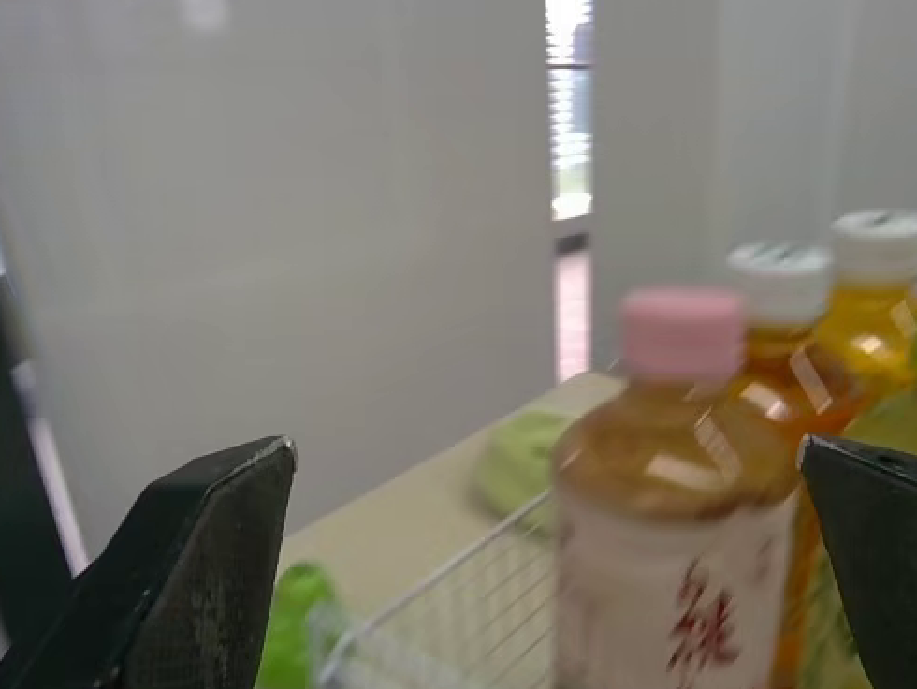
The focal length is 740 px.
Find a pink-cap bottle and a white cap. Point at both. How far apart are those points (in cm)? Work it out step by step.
Pink-cap bottle: pixel (678, 482), depth ≈ 18.9 cm
White cap: pixel (781, 279), depth ≈ 20.8 cm
Offset across the image ≈ 6.4 cm
Depth offset = 20.8 - 18.9 = 1.9 cm
Total distance = √(offset across the image² + depth offset²) = √(6.4² + 1.9²) = 6.7 cm
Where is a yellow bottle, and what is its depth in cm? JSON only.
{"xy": [882, 246], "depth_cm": 23.7}
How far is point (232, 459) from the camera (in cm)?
8.6
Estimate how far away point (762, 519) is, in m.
0.191
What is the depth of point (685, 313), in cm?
19.9
